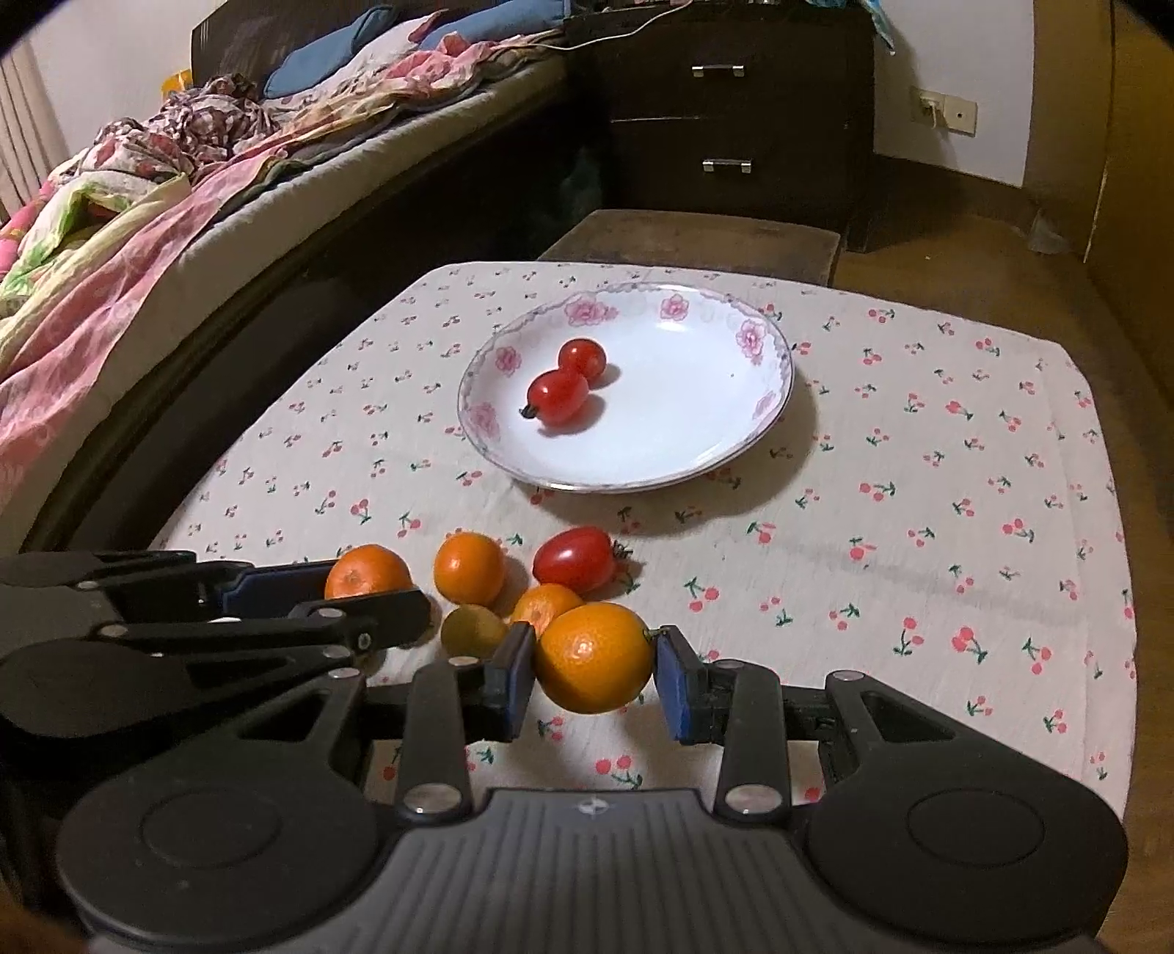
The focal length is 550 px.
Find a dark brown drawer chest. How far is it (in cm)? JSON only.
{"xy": [727, 107], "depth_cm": 78.0}
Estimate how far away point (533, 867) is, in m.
0.046
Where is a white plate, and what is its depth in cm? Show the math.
Pixel: (698, 376)
Endpoints: (458, 416), (791, 360)
Span in the image = sqrt((791 - 458)**2 + (416 - 360)**2) = 338 px
Real span ~ 18.3 cm
Depth = focal length * real span / span in the image = 550 * 18.3 / 338 = 29.8 cm
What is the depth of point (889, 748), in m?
0.062
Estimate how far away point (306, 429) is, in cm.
36.6
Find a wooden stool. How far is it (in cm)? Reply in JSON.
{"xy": [613, 236], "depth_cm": 51.1}
